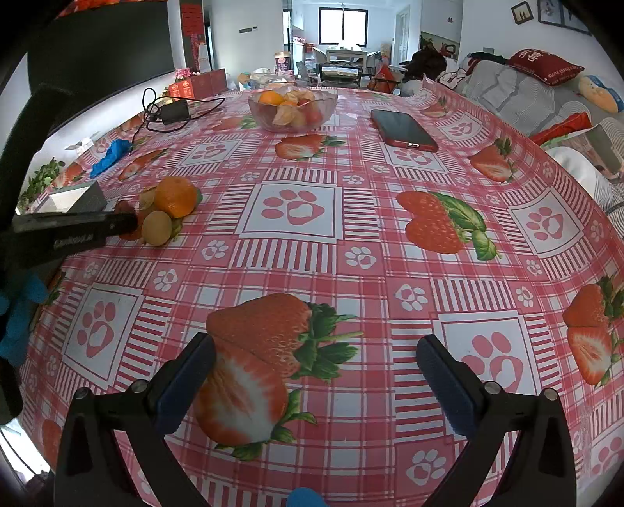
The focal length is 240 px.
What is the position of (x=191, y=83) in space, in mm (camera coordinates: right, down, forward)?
(-1210, -1797, 1624)

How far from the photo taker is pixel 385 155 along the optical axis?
247mm

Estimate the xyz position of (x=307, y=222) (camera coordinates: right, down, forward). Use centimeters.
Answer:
(-0.5, -3.1, 16.9)

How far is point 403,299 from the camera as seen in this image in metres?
0.13

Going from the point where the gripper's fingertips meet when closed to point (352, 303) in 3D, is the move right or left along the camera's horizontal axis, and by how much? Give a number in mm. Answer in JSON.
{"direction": "right", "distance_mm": 19}

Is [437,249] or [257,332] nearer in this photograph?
[257,332]

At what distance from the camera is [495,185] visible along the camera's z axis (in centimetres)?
21.3

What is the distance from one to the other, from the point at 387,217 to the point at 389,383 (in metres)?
0.12

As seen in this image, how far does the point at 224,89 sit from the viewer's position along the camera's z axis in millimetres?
2224

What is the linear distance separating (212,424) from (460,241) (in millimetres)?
197

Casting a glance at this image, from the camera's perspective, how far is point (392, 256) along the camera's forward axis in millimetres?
149

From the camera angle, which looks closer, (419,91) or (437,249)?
(437,249)

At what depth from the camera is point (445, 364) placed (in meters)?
0.08

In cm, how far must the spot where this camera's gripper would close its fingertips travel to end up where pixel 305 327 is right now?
1.3

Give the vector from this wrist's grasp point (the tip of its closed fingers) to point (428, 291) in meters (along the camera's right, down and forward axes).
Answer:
(0.067, -0.021, 0.003)

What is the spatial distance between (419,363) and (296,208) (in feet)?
0.44

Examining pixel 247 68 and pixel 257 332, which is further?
pixel 247 68

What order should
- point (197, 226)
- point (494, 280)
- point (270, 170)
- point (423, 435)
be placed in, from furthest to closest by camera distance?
1. point (270, 170)
2. point (197, 226)
3. point (494, 280)
4. point (423, 435)

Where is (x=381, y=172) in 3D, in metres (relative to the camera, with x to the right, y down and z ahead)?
(0.066, -0.093, 0.219)

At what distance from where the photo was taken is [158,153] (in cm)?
28.5

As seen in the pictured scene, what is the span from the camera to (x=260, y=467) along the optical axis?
0.243ft

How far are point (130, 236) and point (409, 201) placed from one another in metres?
0.25

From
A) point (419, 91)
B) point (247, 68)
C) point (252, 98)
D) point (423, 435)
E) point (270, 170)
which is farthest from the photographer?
point (247, 68)

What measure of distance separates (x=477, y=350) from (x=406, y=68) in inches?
112.14

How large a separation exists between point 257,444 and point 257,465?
10 millimetres

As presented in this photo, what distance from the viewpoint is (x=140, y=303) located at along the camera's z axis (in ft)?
0.41

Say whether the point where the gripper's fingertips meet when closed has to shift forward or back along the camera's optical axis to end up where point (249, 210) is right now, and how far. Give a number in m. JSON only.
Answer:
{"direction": "forward", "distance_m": 0.050}
